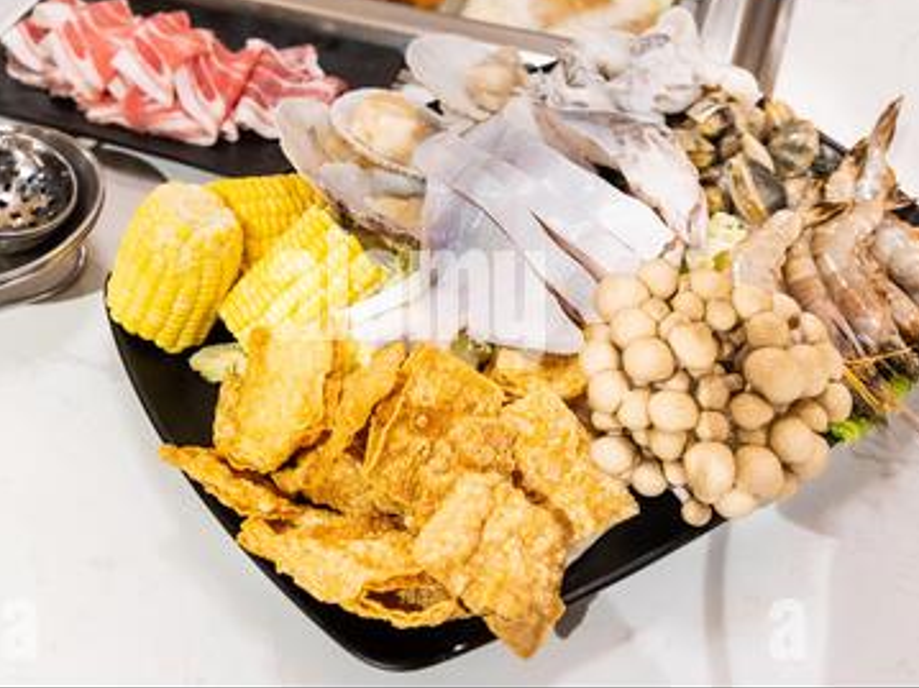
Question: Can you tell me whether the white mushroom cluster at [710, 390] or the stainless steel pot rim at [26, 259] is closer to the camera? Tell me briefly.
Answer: Closer: the white mushroom cluster

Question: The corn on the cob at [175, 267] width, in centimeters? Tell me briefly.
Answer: About 5 cm.

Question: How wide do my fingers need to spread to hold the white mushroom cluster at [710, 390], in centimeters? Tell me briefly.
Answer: Around 10 cm, I'd say.

